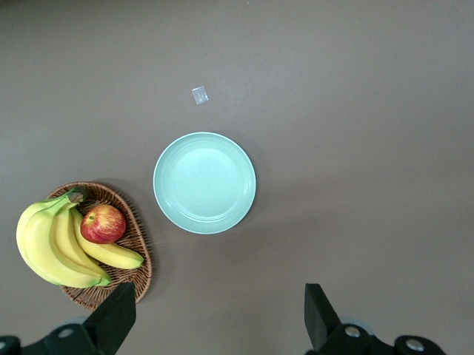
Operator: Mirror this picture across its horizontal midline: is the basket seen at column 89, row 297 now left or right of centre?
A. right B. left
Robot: B.
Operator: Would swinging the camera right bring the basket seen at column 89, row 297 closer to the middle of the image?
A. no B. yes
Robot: A.
